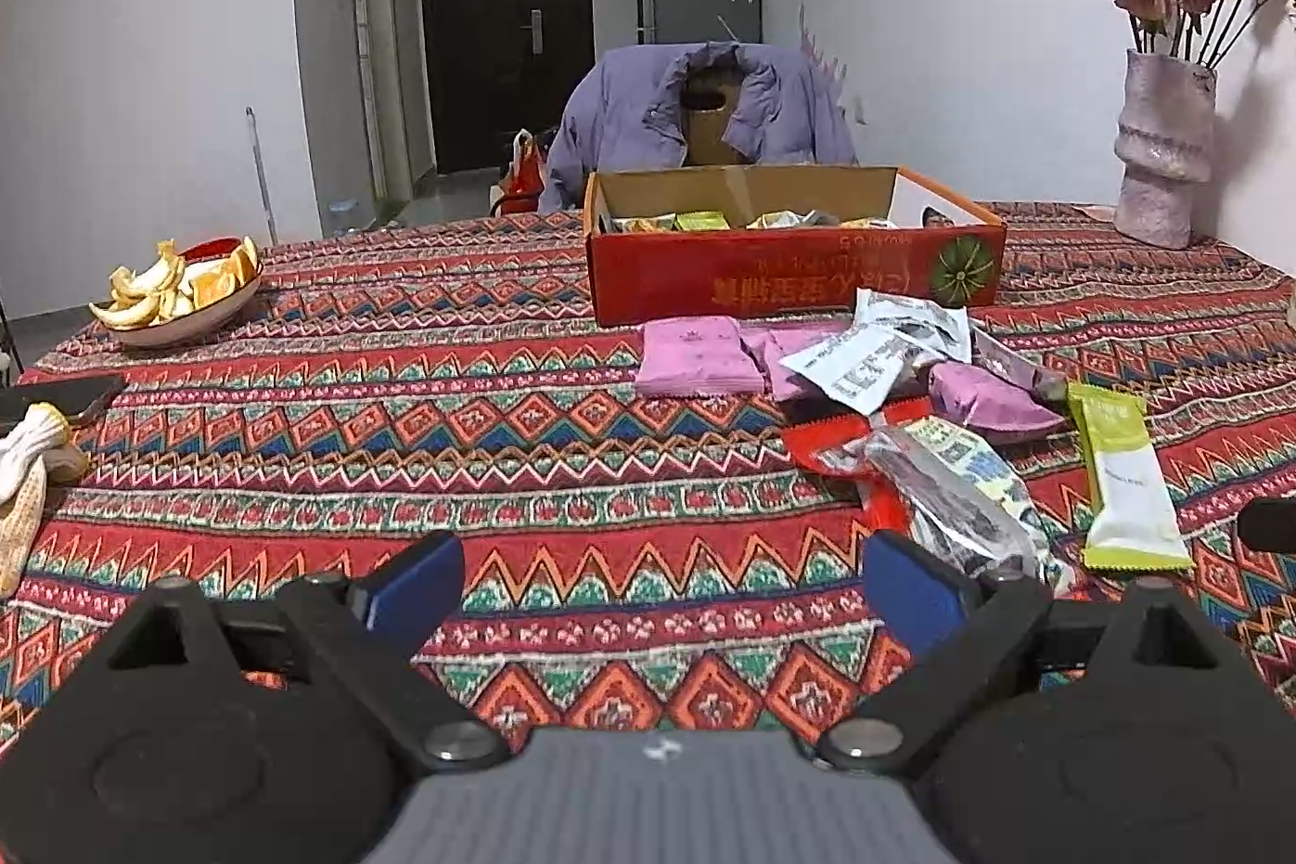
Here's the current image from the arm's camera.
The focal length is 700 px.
Suppose I rotate this shot 90° counterclockwise to make it portrait. Will the pink packet at (689, 358) sit lower or higher in the frame than the pink vase?

lower

In which direction, leftward or rightward from the camera, would a sideways sweep of the pink vase bring it into contact with the pink packet at (689, 358)?

leftward

Does the pink vase fail to be nearer the lens than the pink packet at (689, 358)?

yes

